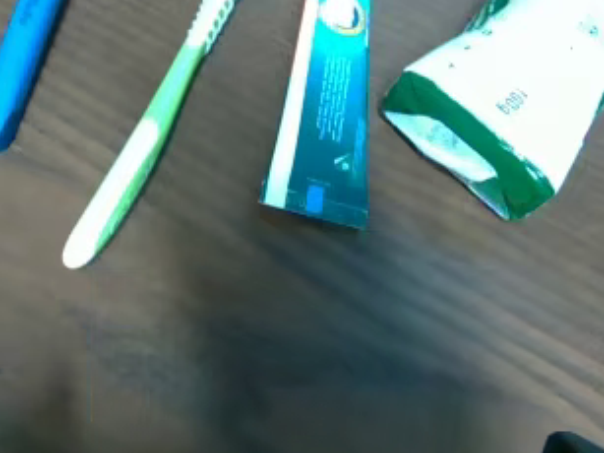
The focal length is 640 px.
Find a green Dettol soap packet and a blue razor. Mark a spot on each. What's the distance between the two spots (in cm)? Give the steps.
Green Dettol soap packet: pixel (494, 103), depth ≈ 18.3 cm
Blue razor: pixel (44, 6), depth ≈ 19.8 cm
Difference across the image ≈ 13.8 cm
Depth difference = 19.8 − 18.3 = 1.5 cm
Distance = √(difference across the image² + depth difference²) = √(13.8² + 1.5²) = 13.9 cm
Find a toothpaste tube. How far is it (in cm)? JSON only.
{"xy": [315, 182], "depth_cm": 19.1}
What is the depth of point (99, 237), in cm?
17.9
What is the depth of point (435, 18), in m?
0.23
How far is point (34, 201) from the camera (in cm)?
18.5
